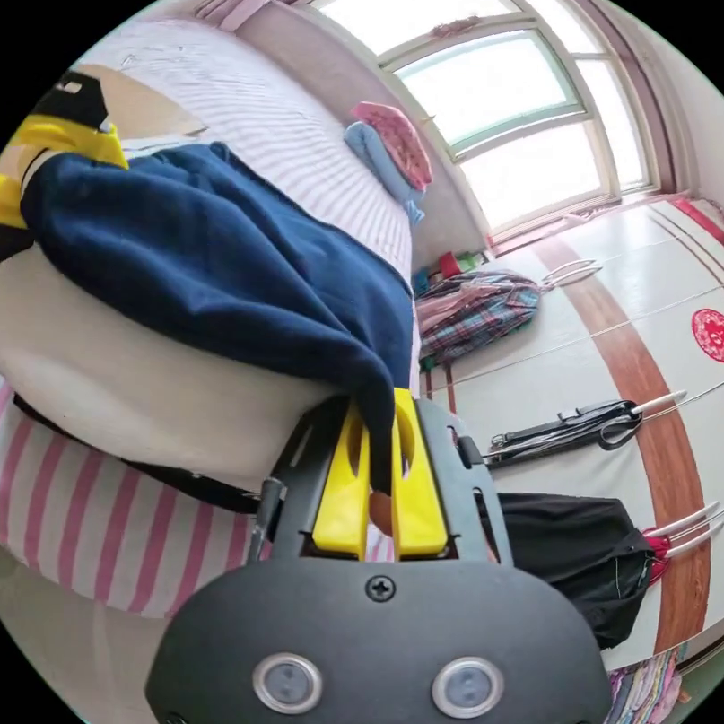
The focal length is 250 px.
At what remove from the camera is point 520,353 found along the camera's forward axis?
1.40 m

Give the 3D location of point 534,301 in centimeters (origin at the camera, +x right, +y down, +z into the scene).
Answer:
(114.5, -43.8, 144.1)

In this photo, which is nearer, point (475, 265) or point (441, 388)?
point (441, 388)

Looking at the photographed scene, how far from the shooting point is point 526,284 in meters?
1.54

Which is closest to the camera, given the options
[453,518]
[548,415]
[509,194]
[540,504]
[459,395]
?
[453,518]

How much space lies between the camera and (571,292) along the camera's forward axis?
1.35m

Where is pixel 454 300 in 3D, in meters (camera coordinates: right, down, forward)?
(0.655, -0.457, 1.716)

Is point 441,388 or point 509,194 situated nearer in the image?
point 441,388

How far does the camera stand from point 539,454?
895 mm

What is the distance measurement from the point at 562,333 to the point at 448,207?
152.7cm

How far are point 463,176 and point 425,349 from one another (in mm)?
1669

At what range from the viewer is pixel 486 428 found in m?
1.28

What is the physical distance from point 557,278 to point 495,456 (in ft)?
4.72

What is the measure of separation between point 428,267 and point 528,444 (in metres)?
2.01

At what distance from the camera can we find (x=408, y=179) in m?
1.49

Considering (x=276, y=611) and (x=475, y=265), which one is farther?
(x=475, y=265)

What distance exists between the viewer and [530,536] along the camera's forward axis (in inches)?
24.97

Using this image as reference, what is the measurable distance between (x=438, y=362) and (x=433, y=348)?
11.1 centimetres

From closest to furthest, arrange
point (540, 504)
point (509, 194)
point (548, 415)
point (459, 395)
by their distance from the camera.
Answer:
point (540, 504)
point (548, 415)
point (459, 395)
point (509, 194)

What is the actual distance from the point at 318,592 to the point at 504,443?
128.1 cm

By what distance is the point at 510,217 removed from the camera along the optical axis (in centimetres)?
226.3

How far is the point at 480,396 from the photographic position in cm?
142.9

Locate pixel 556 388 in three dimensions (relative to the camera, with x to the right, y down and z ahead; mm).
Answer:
(1056, 117, 1112)
